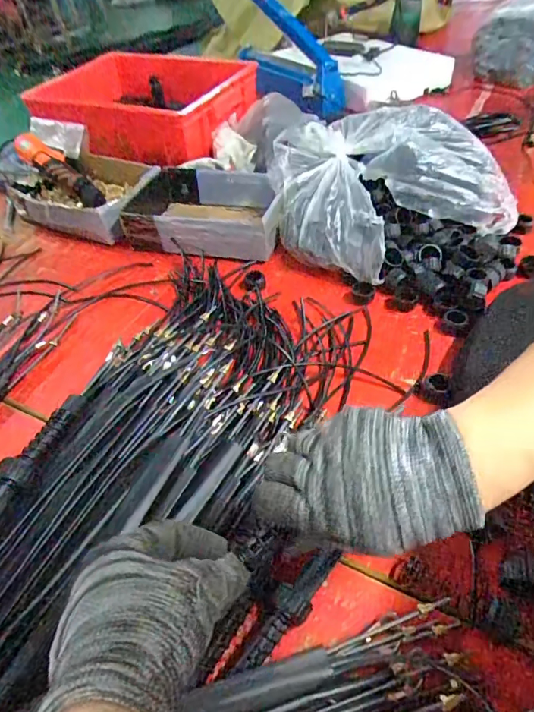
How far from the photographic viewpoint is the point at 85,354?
61.8 centimetres

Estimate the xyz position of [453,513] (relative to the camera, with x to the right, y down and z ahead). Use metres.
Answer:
(0.097, 0.082, 0.238)

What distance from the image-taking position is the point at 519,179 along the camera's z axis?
85.4 cm

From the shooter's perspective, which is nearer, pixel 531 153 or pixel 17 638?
pixel 17 638

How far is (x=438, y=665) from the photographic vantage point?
332mm

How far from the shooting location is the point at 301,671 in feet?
0.973

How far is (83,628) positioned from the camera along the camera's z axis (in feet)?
0.591

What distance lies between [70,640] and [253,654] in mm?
200

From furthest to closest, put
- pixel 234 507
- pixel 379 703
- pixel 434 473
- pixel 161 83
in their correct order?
pixel 161 83
pixel 234 507
pixel 379 703
pixel 434 473

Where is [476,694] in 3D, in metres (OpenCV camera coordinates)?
(0.144, 0.233, 0.315)

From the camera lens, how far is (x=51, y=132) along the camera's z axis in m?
0.923

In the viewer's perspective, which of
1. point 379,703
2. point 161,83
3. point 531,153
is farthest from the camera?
point 161,83

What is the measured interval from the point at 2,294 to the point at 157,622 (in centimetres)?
67.5

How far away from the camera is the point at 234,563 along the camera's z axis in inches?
9.95

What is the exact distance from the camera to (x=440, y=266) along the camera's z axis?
0.620 metres

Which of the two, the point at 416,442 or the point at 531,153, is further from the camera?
the point at 531,153

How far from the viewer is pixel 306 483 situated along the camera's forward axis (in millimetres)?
252

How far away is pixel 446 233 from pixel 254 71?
2.024 ft

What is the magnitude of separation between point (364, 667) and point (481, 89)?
1.225m

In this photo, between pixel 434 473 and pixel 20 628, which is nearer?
pixel 434 473

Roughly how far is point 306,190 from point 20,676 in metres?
0.643

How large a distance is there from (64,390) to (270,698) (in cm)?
42.3

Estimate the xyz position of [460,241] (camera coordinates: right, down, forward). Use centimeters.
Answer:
(27.3, -16.2, 64.5)
